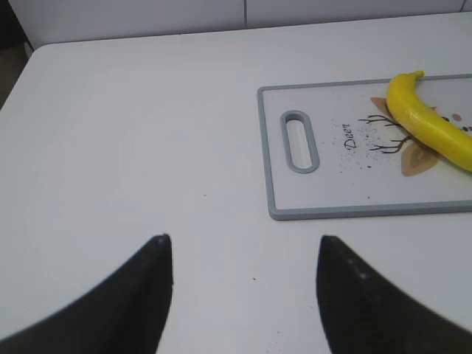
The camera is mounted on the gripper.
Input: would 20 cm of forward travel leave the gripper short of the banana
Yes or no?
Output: Yes
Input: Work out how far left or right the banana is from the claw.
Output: Right: 21.6 cm
